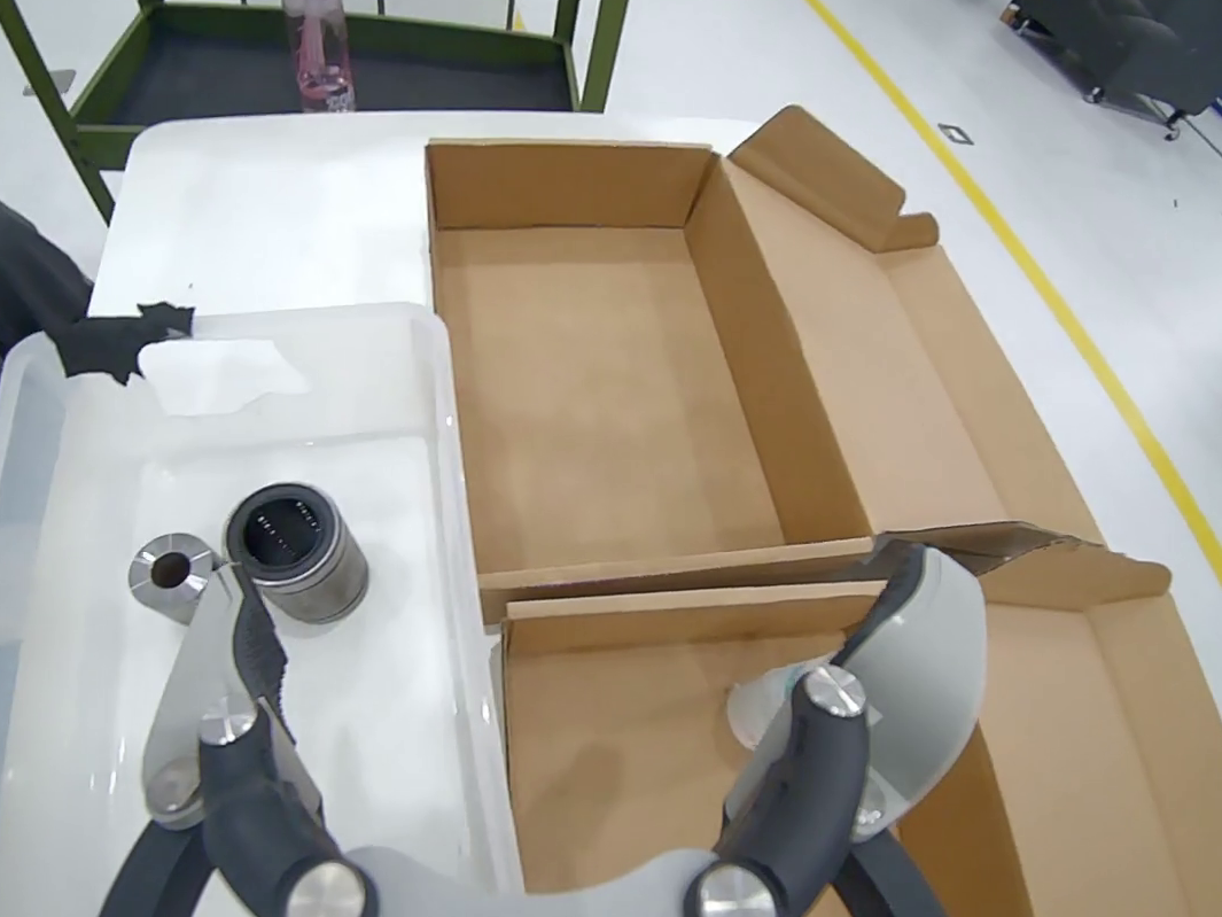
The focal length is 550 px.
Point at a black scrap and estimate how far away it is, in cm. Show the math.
Pixel: (108, 342)
Opposite edges: (61, 360), (190, 333)
Size in the image = √((190 - 61)² + (360 - 333)²) = 132 px
True size ≈ 6.4 cm
Depth = focal length · true size / size in the image = 550 · 6.4 / 132 = 26.7 cm
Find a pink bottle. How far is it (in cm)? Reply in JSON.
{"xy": [316, 25], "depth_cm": 65.2}
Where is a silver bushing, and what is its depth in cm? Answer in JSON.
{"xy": [173, 572], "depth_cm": 26.3}
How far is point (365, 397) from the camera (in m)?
0.317
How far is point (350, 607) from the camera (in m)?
0.301
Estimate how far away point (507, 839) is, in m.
0.185
